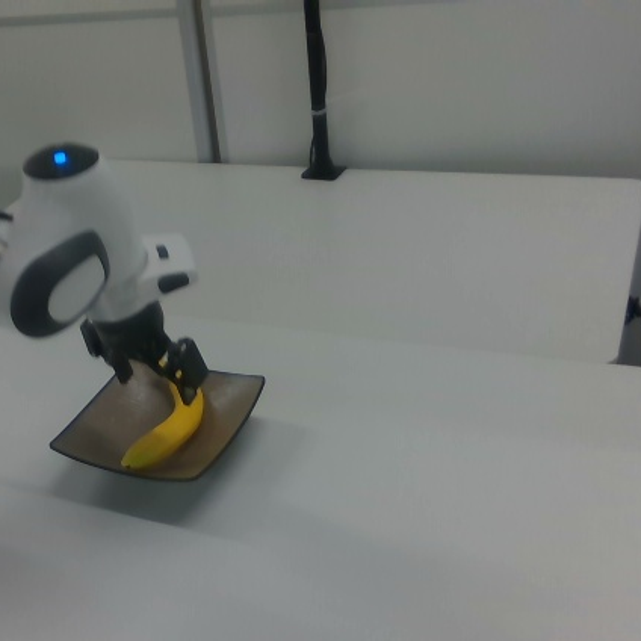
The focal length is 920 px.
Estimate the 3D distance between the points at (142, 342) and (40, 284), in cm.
19.6
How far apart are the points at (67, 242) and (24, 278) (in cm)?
5.1
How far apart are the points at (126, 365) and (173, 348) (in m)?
0.12
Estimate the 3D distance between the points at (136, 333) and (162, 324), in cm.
3.8
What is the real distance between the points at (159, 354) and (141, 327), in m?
0.05
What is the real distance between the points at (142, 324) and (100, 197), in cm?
16.9
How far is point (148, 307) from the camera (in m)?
0.94
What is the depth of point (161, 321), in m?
0.97
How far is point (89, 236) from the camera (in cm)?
82.0
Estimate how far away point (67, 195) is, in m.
0.80
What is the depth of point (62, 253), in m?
0.80
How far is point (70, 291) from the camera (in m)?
0.81
